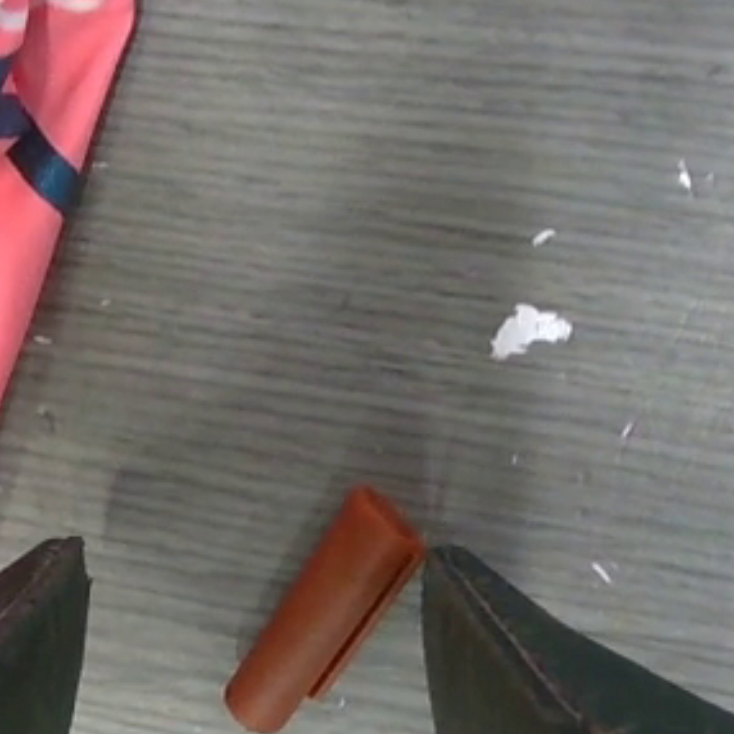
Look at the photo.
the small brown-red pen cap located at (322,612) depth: 14.9 centimetres
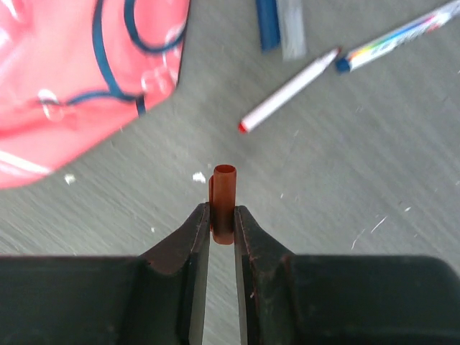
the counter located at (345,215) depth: 23.2 centimetres
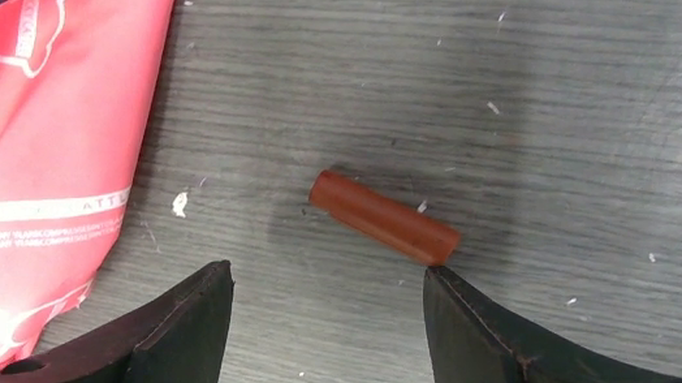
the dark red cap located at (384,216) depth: 14.1 centimetres
